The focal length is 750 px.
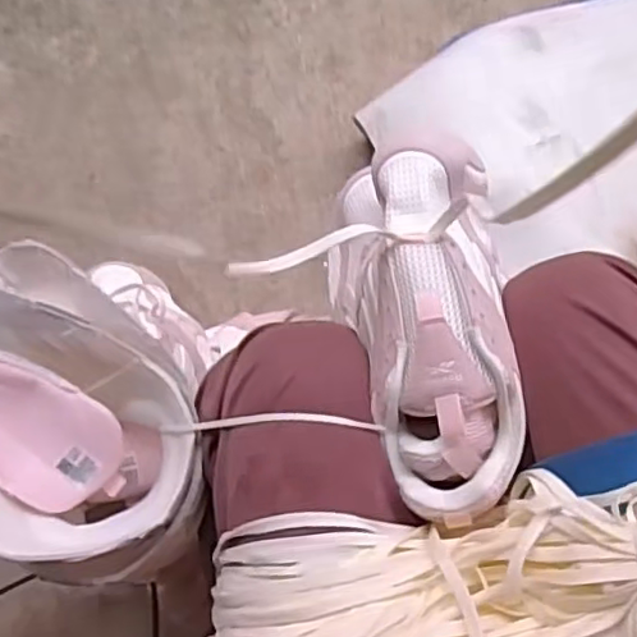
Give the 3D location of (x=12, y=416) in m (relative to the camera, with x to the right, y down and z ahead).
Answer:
(-0.203, 0.067, 0.536)

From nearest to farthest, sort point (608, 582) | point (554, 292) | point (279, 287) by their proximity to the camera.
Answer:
1. point (608, 582)
2. point (554, 292)
3. point (279, 287)

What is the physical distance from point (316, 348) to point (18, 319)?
0.191 m

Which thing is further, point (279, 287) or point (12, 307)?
point (279, 287)

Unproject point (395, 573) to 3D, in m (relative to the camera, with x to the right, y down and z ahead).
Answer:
(0.046, 0.145, 0.421)

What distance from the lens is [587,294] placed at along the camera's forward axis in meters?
0.464

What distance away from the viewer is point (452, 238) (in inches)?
18.59

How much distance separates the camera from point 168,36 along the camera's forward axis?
3.887 ft

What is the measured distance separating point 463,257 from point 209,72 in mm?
786

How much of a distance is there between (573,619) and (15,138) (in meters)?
1.029

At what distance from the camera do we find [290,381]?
0.467 meters

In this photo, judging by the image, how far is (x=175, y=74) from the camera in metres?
1.152

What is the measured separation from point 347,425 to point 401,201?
14.6cm

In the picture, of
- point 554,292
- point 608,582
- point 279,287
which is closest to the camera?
point 608,582

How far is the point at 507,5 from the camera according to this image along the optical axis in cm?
109.6

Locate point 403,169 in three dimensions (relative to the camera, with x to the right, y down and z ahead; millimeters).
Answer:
(57, -94, 482)

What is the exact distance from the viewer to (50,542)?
0.519 m

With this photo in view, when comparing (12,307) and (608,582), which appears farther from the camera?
(12,307)

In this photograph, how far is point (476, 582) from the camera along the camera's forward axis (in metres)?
0.422

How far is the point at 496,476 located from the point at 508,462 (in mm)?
15

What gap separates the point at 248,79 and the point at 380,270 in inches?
28.62

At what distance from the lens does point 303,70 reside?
110.8 centimetres
